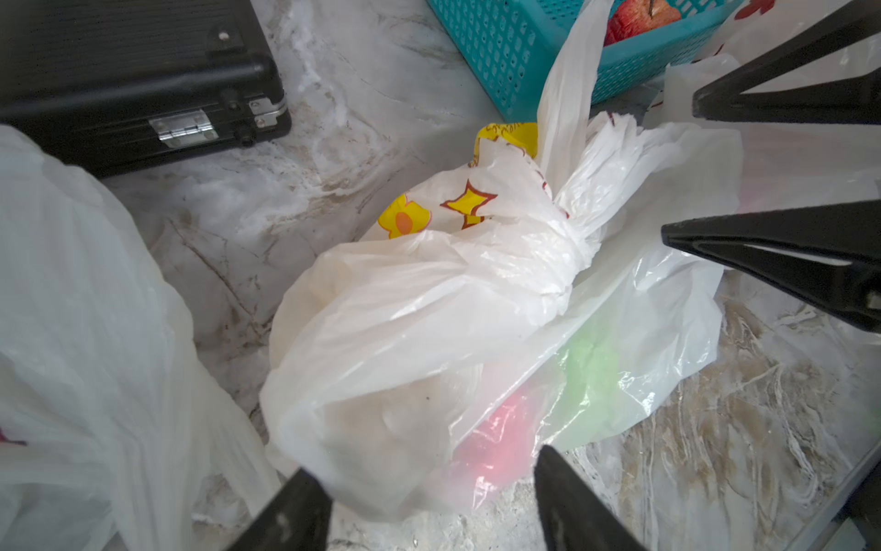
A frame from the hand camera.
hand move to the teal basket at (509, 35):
right by 0.055 metres; up by 0.141 metres; forward by 0.222 metres
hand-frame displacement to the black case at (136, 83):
left by 0.172 metres; up by 0.106 metres; forward by 0.146 metres
